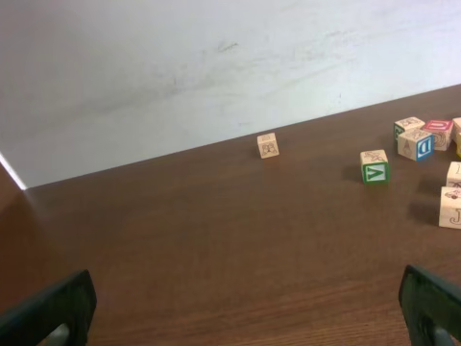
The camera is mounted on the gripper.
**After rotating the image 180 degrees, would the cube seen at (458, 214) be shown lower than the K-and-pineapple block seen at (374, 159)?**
no

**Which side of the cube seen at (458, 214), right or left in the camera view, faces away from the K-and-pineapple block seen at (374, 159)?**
right

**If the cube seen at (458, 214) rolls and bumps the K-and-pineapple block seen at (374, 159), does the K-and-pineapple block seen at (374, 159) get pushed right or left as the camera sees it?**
left

